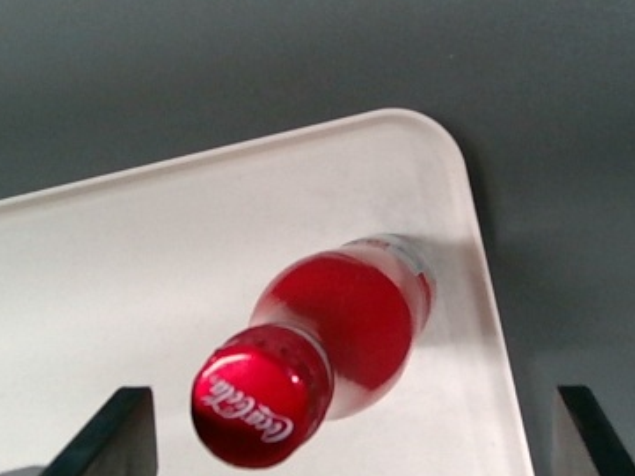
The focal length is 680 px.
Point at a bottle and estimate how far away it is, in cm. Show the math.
Location: (336, 324)
Edge pixels: (269, 283), (353, 414)
Size in pixels = sqrt((353 - 269)**2 + (414 - 283)**2) = 156 px
True size ~ 4.9 cm
Depth = focal length * true size / size in pixels = 680 * 4.9 / 156 = 21.4 cm
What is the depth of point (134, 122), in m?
0.338
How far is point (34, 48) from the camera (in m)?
0.345
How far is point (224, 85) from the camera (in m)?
0.333
